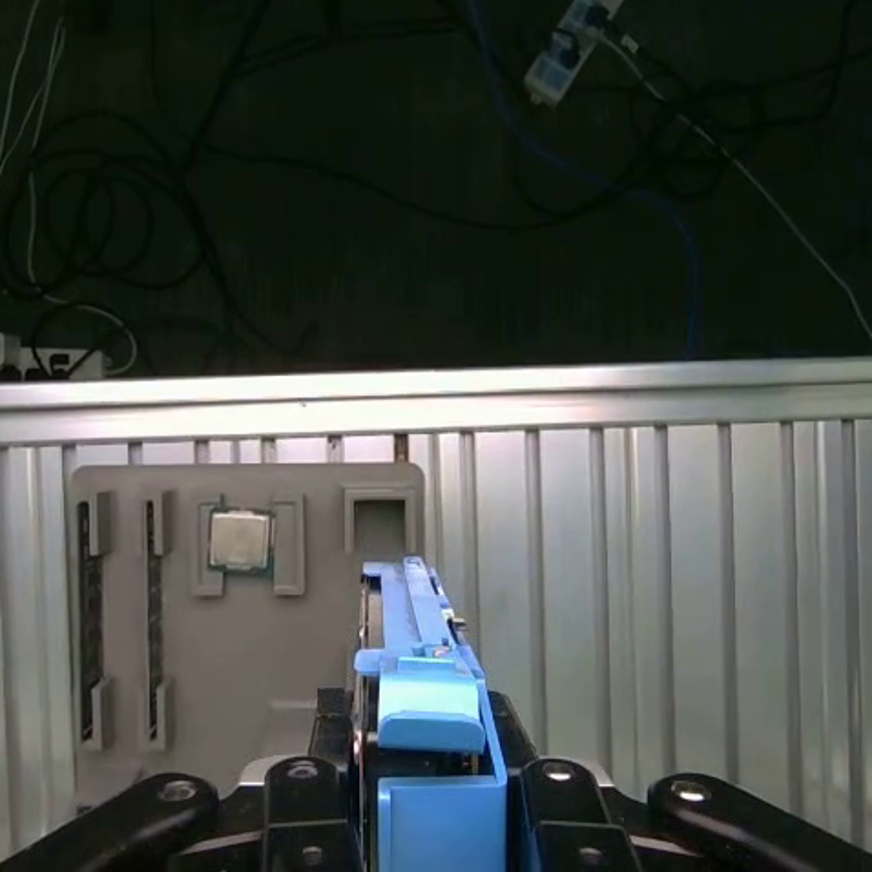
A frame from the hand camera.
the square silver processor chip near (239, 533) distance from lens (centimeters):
41
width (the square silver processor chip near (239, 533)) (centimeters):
3
